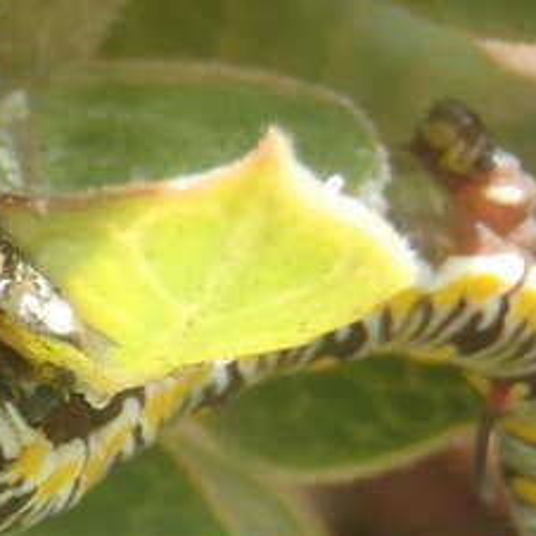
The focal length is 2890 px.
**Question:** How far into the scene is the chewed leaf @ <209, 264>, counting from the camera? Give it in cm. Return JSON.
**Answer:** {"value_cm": 9.3}

